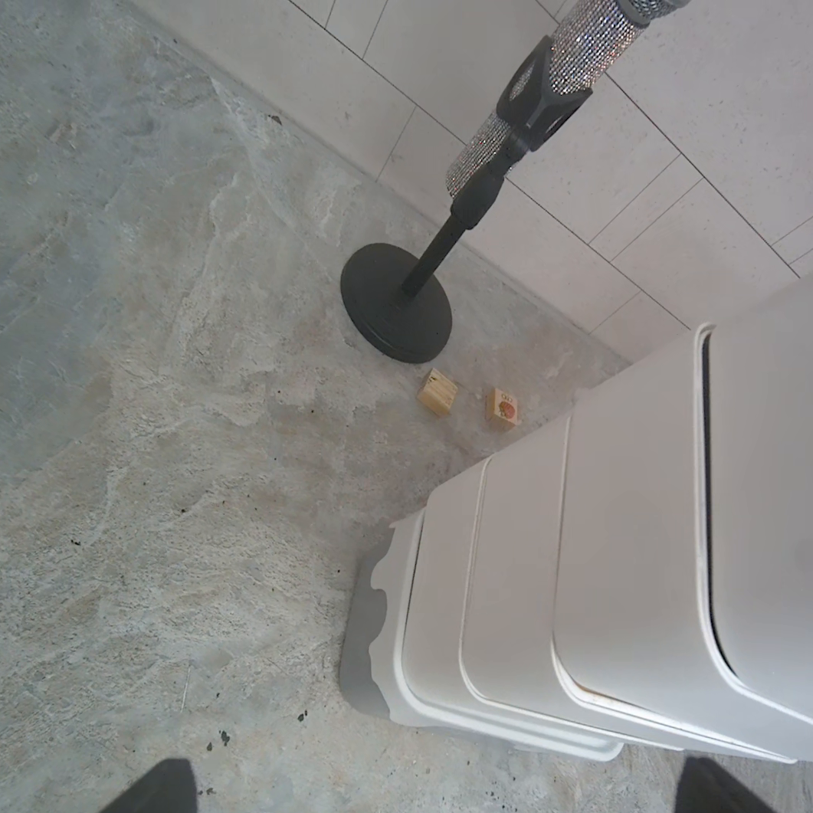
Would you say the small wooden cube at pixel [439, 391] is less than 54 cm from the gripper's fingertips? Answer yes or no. yes
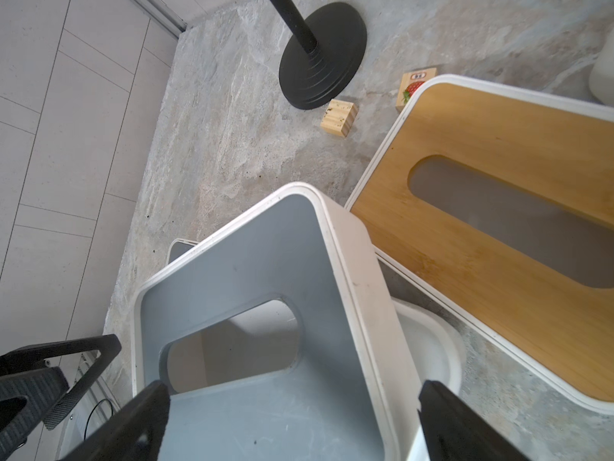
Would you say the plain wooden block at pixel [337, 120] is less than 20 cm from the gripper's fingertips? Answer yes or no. no
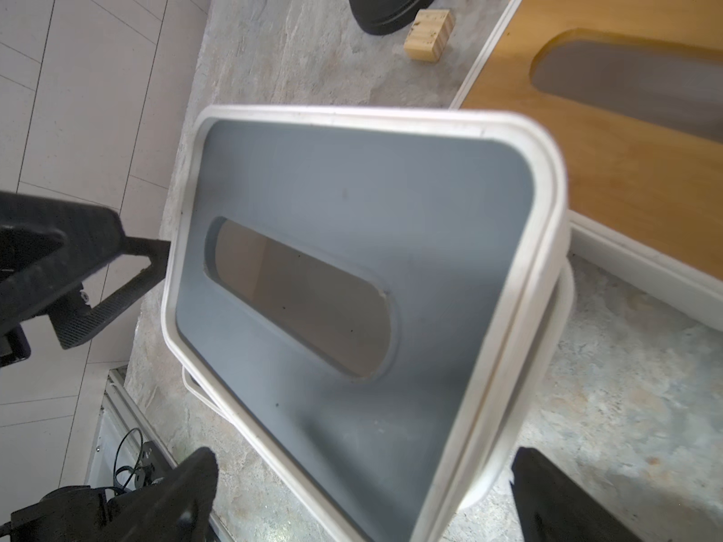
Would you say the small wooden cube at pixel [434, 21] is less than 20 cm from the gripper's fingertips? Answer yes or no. no
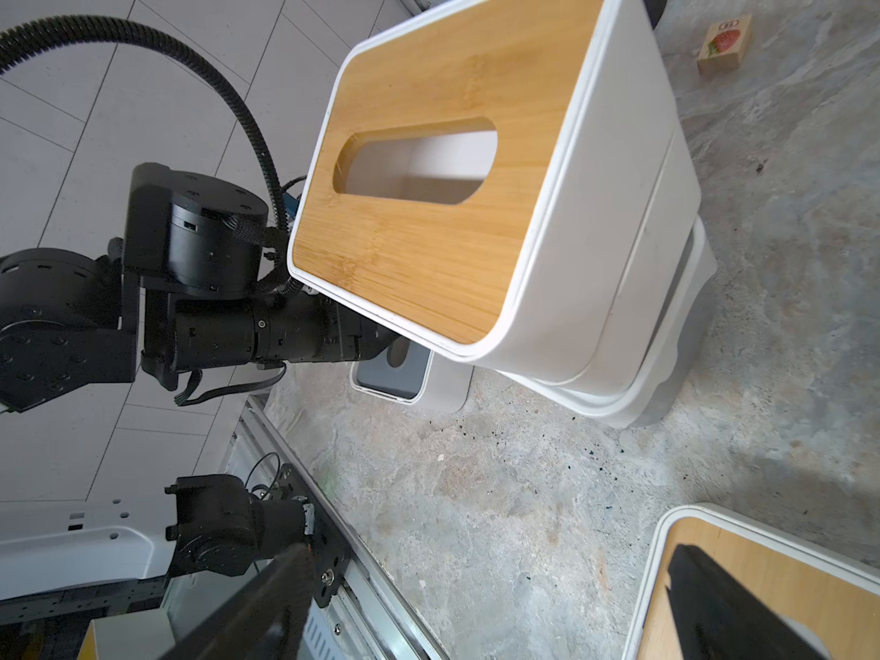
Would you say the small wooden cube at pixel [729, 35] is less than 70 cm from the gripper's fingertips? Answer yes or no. yes
